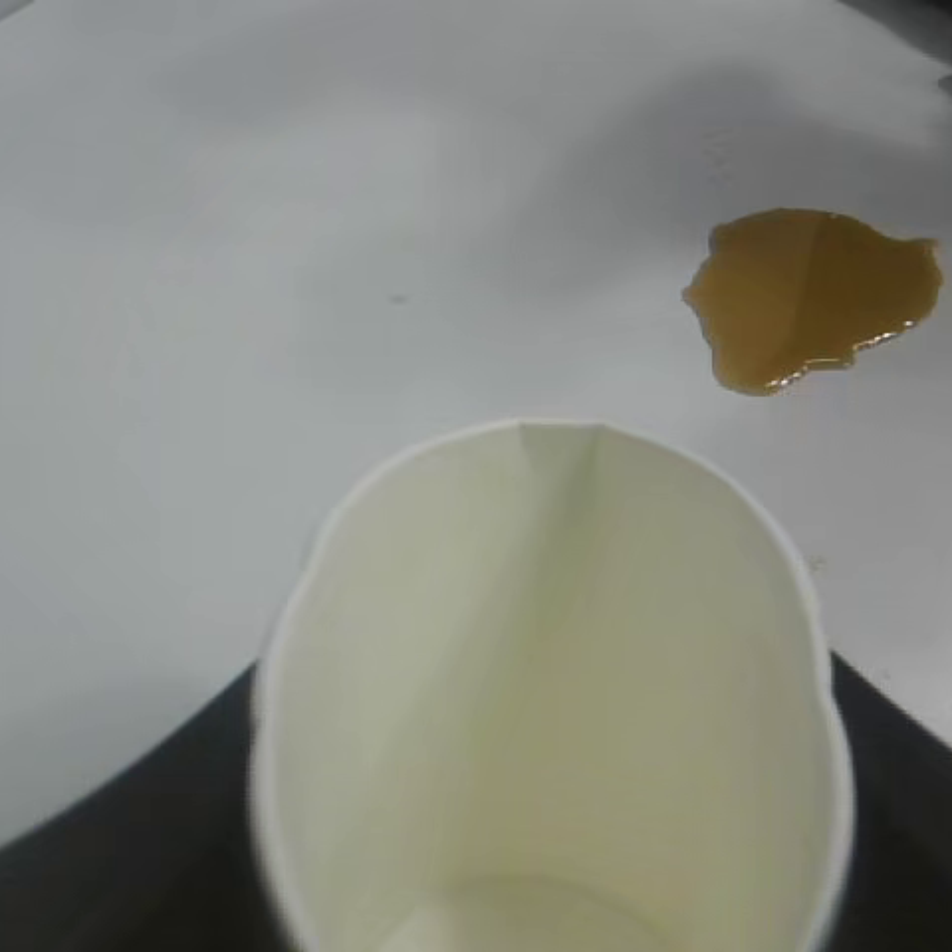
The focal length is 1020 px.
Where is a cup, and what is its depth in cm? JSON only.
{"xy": [548, 728], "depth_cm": 16.7}
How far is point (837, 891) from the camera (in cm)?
9.0
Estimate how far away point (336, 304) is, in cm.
24.2
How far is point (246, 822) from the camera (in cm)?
8.4
